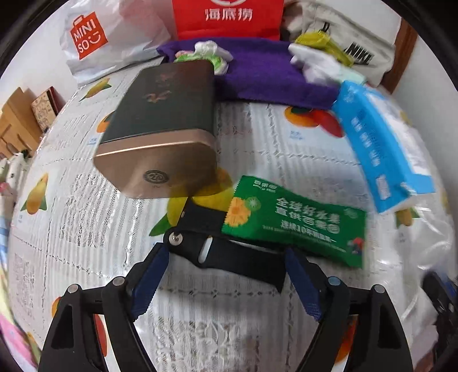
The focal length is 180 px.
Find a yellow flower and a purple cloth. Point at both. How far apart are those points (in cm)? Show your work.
Yellow flower: at (237, 215), depth ~ 12.2 cm
Purple cloth: at (253, 53), depth ~ 25.6 cm
Difference across the image ~ 30.1 cm
Depth difference = 25.6 - 12.2 = 13.4 cm
Distance = sqrt(difference across the image**2 + depth difference**2) = sqrt(30.1**2 + 13.4**2) = 32.9 cm
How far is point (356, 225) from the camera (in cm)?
12.1
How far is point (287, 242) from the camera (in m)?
0.11
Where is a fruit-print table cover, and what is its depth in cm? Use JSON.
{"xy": [77, 230], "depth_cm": 12.1}
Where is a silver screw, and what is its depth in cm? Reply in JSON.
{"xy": [118, 280], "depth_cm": 6.5}
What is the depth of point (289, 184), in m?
0.14
